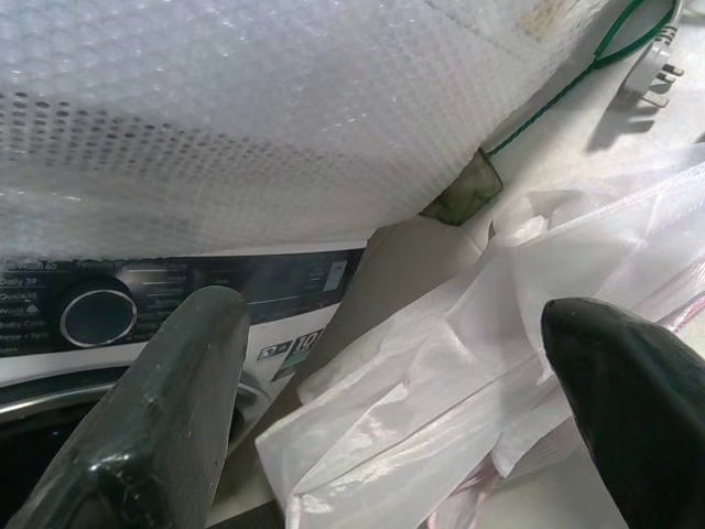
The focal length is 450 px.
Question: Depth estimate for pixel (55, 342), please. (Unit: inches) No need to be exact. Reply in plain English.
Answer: Pixel (55, 342) sits about 13 in away.

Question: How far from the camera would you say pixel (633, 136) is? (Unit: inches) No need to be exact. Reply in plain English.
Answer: That's 17 in.

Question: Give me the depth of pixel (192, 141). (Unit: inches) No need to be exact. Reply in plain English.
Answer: About 9 in from the camera.

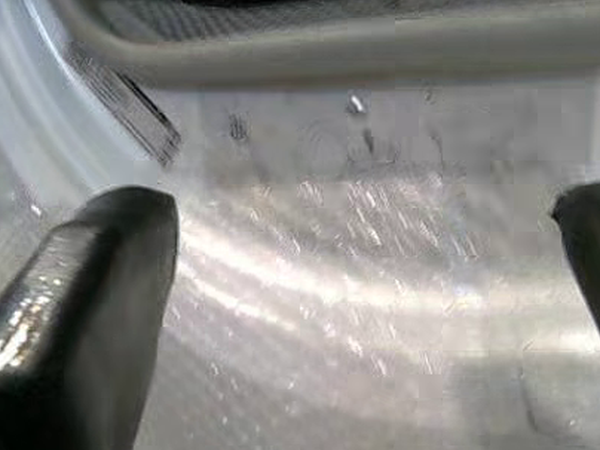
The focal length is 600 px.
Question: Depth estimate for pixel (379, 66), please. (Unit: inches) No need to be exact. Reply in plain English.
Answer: Pixel (379, 66) sits about 7 in away.

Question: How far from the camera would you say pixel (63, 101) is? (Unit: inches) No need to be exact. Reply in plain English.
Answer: That's 11 in.

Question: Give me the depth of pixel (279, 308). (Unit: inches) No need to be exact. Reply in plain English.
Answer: About 8 in from the camera.

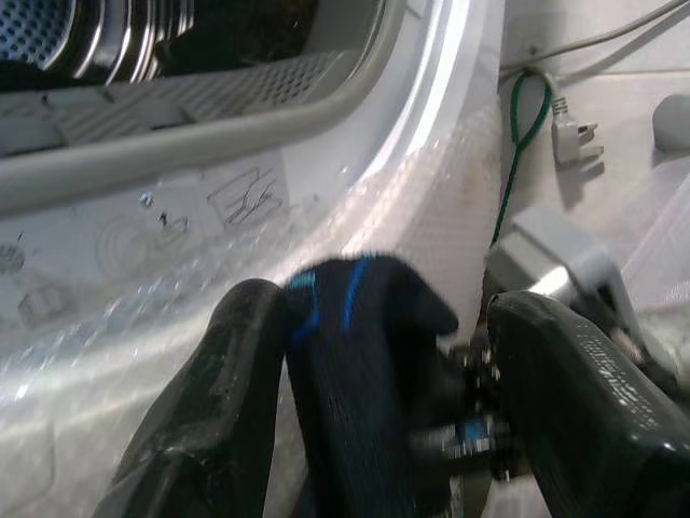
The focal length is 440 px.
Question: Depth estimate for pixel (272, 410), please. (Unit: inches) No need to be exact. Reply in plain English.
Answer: Pixel (272, 410) sits about 3 in away.

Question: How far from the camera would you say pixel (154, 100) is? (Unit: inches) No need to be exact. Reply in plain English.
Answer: That's 9 in.

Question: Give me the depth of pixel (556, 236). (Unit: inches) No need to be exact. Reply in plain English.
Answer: About 6 in from the camera.

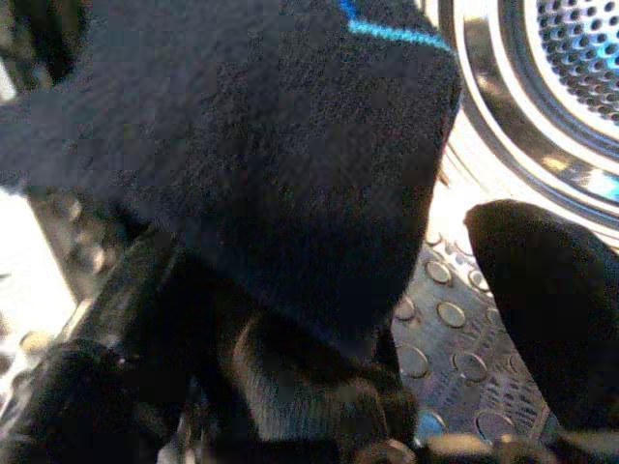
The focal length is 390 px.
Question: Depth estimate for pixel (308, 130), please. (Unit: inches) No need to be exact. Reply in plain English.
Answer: Pixel (308, 130) sits about 3 in away.

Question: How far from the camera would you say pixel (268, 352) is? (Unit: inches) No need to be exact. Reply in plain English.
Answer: That's 3 in.

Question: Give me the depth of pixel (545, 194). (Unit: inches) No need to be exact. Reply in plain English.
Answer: About 16 in from the camera.

